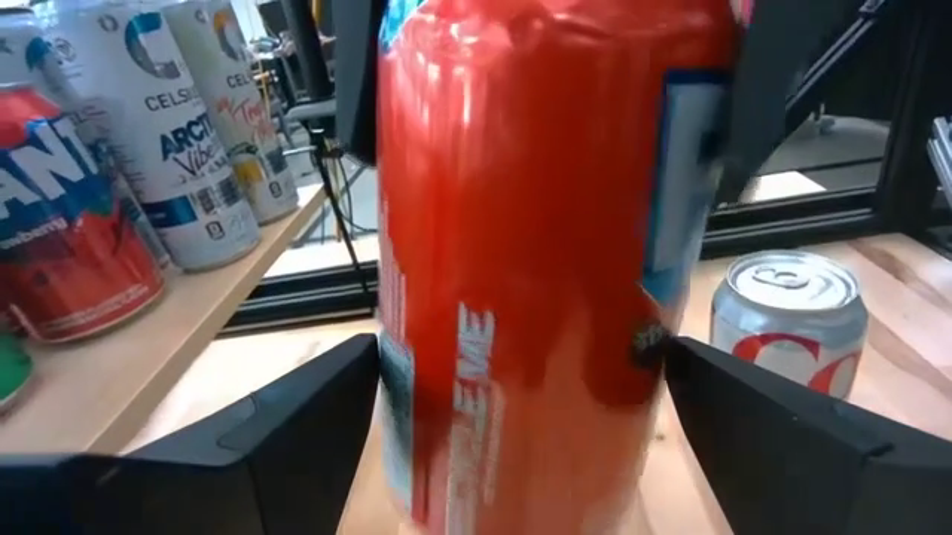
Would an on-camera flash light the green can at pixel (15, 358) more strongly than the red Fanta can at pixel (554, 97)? no
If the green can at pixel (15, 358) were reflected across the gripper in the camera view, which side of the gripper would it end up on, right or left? right
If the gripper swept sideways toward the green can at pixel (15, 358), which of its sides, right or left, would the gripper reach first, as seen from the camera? right
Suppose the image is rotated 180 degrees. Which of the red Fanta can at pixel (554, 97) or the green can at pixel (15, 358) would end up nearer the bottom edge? the red Fanta can
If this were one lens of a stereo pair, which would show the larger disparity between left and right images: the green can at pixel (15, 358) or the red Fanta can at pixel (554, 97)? the red Fanta can
